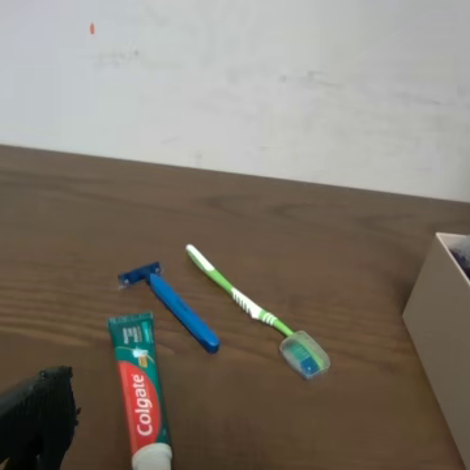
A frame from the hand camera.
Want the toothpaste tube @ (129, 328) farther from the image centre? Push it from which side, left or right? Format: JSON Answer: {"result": "right"}
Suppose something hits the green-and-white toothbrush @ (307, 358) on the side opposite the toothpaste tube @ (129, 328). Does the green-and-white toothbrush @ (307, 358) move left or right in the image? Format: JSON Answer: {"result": "left"}
